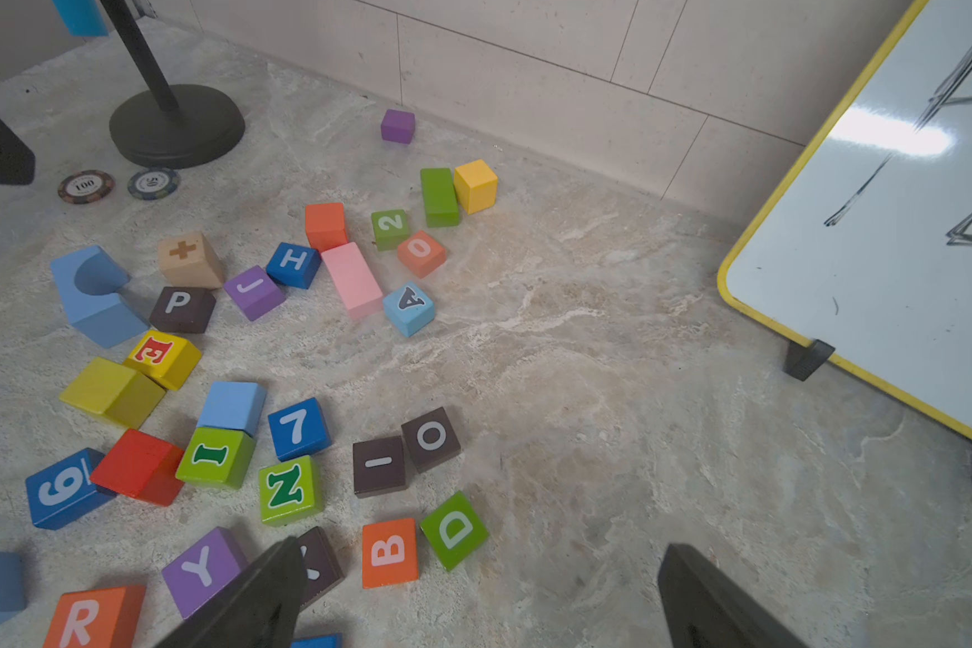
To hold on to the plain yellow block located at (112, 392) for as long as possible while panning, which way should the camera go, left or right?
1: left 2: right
1: left
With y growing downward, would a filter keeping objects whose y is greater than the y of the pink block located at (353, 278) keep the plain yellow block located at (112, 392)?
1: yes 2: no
1: yes
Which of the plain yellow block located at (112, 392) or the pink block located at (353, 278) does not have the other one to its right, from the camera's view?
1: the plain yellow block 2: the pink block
2: the pink block
